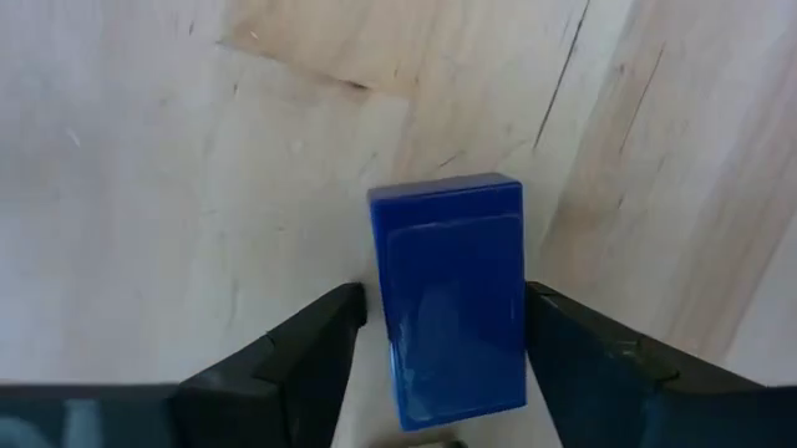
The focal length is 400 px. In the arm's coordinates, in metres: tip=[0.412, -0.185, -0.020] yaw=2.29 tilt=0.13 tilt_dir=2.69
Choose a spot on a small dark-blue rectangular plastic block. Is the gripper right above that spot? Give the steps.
Small dark-blue rectangular plastic block: pixel (451, 299)
Spot straight below the gripper: (439, 297)
Offset right in the image ~ -0.003 m
Offset up in the image ~ 0.010 m
Image right, in the arm's axes = (cos(yaw), sin(yaw)) = (cos(2.29), sin(2.29)) = (-0.659, 0.752)
Image up, in the arm's axes = (-sin(yaw), cos(yaw)) = (-0.752, -0.659)
Move = offset right * image right + offset up * image up = -0.003 * (-0.659, 0.752) + 0.010 * (-0.752, -0.659) = (-0.006, -0.009) m
New position = tip + move = (0.412, -0.185) + (-0.006, -0.009) = (0.406, -0.194) m
Distance to move = sqrt((-0.006)**2 + (-0.009)**2) = 0.011 m
Lined up (within 0.02 m)? 0.011 < 0.02, so yes
